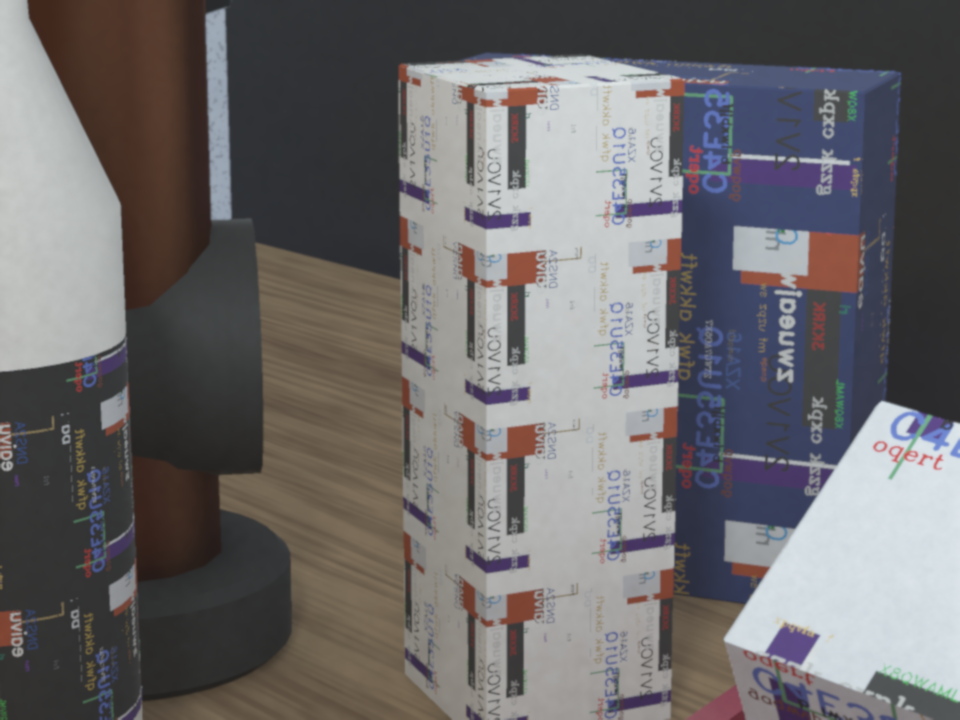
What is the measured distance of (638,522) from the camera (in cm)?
69.3

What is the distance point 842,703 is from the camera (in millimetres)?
379

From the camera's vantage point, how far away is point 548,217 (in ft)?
2.15

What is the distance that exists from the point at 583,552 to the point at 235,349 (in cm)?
13.4

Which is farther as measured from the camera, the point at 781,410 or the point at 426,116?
the point at 781,410

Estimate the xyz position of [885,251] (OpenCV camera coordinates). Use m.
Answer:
(0.152, -0.041, 0.816)

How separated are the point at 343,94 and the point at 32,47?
974mm

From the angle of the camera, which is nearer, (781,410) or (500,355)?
(500,355)

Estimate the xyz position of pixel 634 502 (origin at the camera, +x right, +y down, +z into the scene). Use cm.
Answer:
(4.9, 4.5, 69.1)

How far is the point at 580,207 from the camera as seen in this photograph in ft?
2.16

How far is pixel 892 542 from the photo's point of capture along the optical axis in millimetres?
394

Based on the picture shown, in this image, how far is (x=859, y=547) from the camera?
1.294 ft

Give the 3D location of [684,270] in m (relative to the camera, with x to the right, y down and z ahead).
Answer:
(0.075, -0.033, 0.797)

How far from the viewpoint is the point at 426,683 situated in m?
0.73

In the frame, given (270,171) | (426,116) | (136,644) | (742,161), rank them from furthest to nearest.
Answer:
(270,171) → (742,161) → (426,116) → (136,644)

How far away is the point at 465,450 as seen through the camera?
0.68m

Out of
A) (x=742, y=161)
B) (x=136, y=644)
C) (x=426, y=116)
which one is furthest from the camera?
(x=742, y=161)

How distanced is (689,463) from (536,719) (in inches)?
6.06

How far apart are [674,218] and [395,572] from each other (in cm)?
24.0

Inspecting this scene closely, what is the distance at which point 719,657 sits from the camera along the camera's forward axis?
2.526 feet

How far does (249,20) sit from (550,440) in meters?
1.00

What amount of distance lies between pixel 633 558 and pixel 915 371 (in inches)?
21.18

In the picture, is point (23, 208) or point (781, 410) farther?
point (781, 410)
